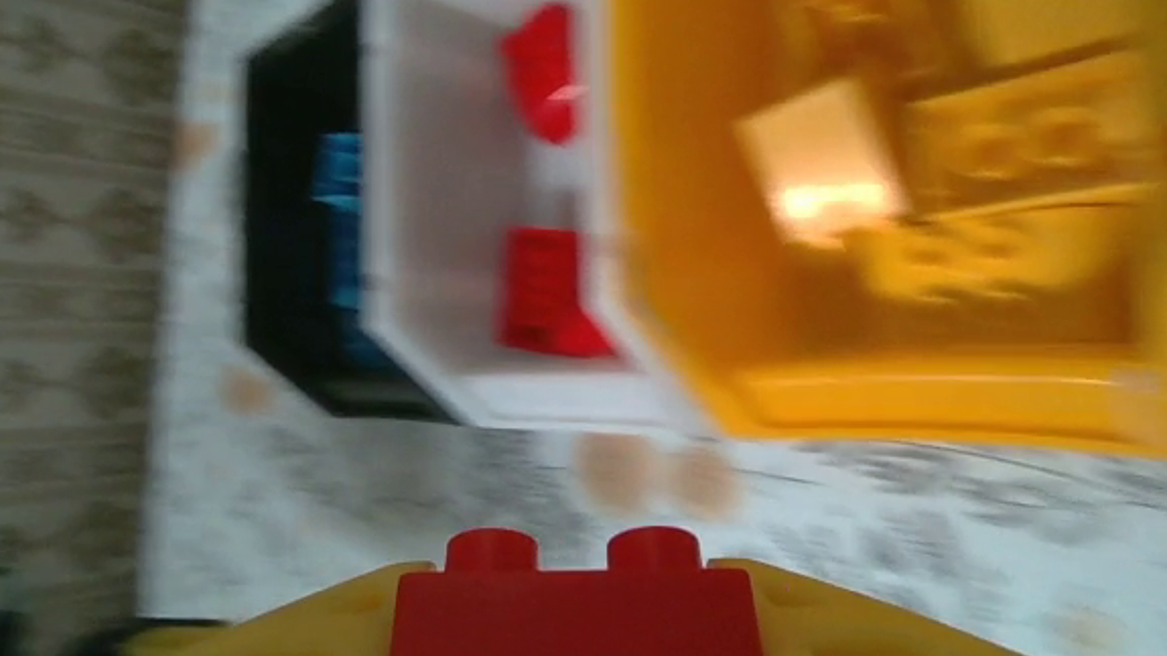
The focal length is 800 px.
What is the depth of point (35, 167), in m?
0.658
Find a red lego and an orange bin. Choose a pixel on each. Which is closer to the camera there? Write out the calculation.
Red lego: at (538, 49), depth ≈ 31.9 cm
Orange bin: at (1025, 309), depth ≈ 19.2 cm
Comparison: 19.2 < 31.9
Closer: orange bin
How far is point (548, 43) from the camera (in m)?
0.317
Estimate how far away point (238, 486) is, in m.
0.556
